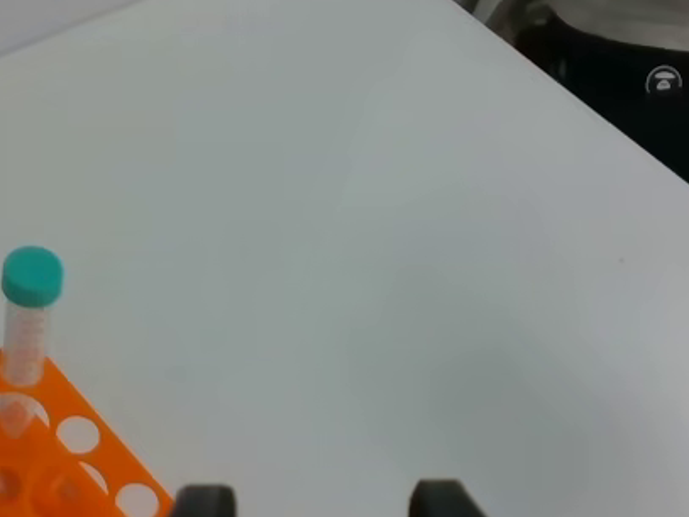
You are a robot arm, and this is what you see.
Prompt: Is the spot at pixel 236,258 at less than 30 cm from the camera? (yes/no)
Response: no

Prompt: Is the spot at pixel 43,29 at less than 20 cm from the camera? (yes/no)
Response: no

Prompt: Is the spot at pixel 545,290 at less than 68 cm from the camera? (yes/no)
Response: yes

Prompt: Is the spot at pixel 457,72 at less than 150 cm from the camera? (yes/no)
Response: yes

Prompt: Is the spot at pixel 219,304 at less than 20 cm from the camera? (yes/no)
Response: no

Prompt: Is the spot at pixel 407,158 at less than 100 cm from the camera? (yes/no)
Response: yes

